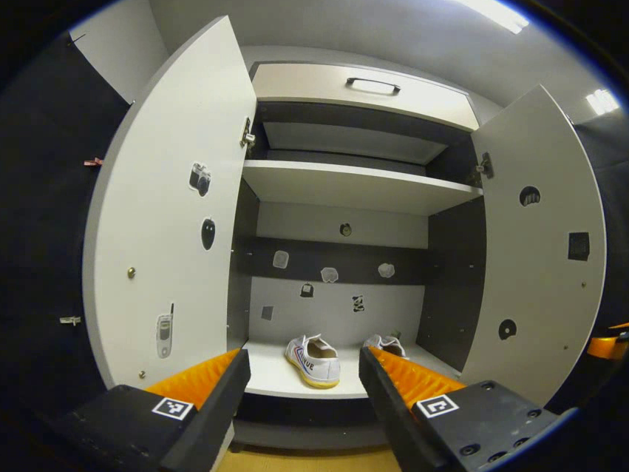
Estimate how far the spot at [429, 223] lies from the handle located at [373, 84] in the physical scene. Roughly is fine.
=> ~44 centimeters.
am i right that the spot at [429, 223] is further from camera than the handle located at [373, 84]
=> Yes.
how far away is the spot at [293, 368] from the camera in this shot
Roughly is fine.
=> ~41 centimeters.
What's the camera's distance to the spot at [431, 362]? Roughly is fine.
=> ~43 centimeters.
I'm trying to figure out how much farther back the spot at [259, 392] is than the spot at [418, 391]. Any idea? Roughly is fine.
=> ~23 centimeters.
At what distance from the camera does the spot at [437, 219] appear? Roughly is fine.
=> ~57 centimeters.
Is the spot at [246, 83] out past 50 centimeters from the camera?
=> No.
